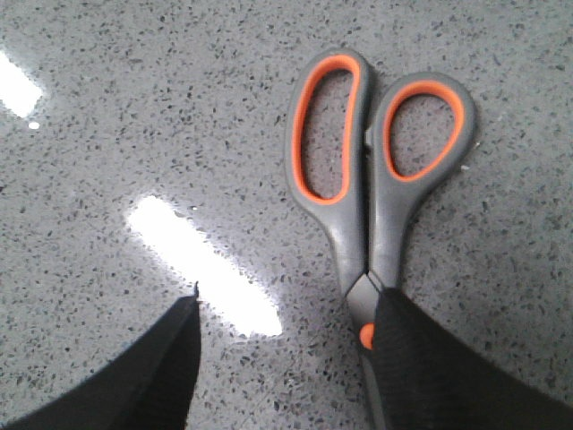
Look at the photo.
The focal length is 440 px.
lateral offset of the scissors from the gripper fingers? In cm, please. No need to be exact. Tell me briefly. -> Looks like 3cm to the right.
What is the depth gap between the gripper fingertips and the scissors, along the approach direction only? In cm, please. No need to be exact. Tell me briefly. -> 7cm forward.
